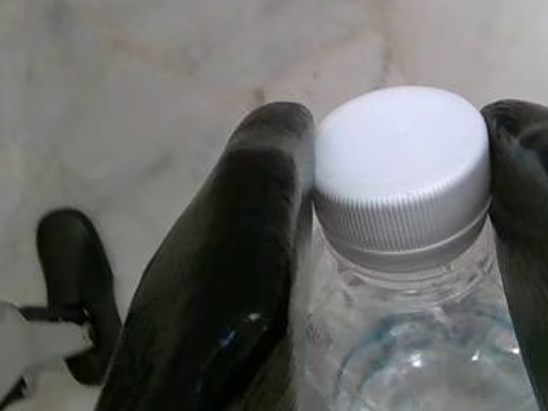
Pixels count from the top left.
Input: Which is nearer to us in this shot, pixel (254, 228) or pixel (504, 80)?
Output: pixel (254, 228)
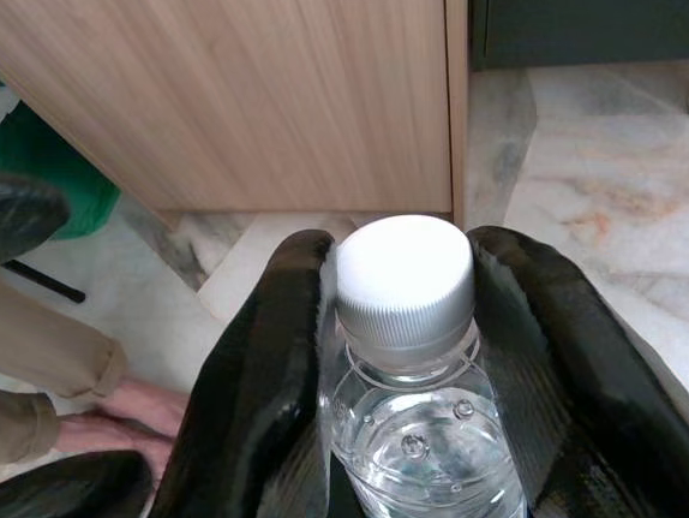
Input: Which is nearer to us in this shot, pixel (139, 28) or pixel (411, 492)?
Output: pixel (411, 492)
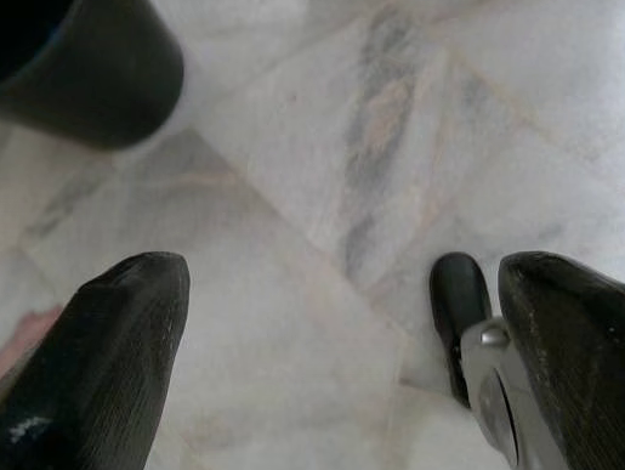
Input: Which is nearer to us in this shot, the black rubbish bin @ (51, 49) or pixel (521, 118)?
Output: black rubbish bin @ (51, 49)
